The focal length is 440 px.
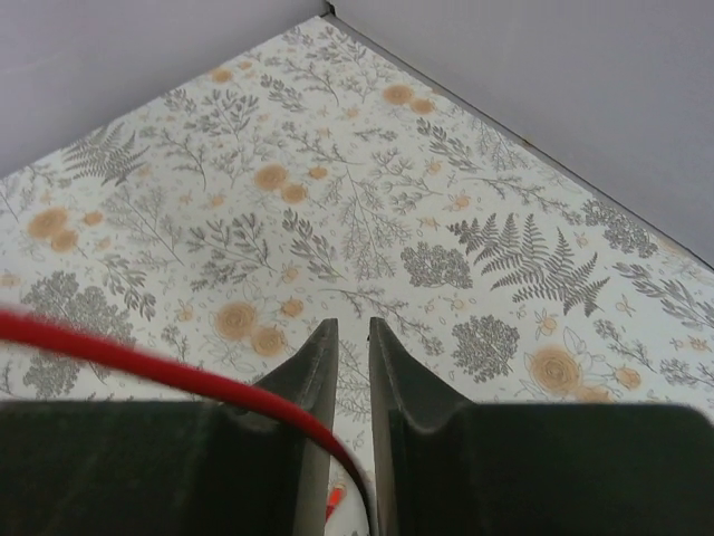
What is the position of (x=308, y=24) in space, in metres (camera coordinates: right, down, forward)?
(-0.076, -0.386, 0.674)

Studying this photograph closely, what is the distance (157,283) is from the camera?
44.8 cm

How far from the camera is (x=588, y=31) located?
1.295 ft

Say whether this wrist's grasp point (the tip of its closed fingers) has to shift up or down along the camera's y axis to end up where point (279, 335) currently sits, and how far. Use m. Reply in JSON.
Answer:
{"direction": "down", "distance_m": 0.039}

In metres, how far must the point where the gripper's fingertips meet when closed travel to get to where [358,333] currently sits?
0.252

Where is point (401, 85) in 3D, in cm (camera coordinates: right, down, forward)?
(5.7, -24.7, 57.6)

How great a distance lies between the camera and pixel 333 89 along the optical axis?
584 mm

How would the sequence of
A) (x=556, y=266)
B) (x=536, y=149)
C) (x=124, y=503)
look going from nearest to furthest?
(x=124, y=503)
(x=556, y=266)
(x=536, y=149)

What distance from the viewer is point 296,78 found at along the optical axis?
604mm

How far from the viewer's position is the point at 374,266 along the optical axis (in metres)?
0.435

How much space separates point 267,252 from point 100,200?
0.229m

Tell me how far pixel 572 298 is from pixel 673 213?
14.2 cm

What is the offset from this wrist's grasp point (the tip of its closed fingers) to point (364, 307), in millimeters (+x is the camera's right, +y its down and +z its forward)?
(8, 13, 263)

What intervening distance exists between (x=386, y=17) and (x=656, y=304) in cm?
50.0

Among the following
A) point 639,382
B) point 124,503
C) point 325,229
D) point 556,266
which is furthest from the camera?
point 325,229

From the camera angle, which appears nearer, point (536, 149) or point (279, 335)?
point (279, 335)

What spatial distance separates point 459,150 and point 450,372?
0.266 metres

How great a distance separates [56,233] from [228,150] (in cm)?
21.8

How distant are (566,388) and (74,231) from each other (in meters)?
0.532

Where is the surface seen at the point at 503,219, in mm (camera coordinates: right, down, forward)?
(150, -55, 450)

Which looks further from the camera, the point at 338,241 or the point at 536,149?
the point at 536,149

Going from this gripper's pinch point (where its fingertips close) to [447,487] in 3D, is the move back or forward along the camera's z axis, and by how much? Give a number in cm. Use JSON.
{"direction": "back", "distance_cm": 10.9}

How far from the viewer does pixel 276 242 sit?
1.510 ft

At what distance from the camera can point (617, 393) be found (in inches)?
13.83

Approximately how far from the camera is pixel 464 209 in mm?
461

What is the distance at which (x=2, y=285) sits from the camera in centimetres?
46.4

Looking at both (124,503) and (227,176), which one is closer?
(124,503)
